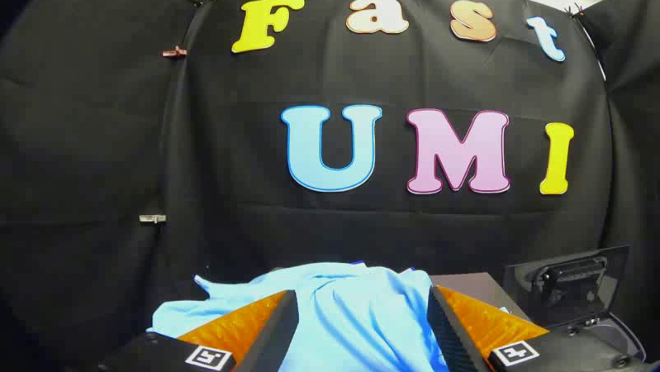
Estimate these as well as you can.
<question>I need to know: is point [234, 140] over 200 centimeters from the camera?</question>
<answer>No</answer>
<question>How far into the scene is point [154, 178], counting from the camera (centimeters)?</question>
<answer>Roughly 75.7 centimeters from the viewpoint.</answer>
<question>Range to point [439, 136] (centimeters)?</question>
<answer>Around 75.5 centimeters.</answer>
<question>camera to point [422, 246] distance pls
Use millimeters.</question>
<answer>797 millimeters or so.</answer>
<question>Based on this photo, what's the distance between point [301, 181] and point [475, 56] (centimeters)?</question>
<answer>~76.1 centimeters</answer>
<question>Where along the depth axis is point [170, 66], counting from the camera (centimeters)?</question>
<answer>Approximately 73.9 centimeters.</answer>
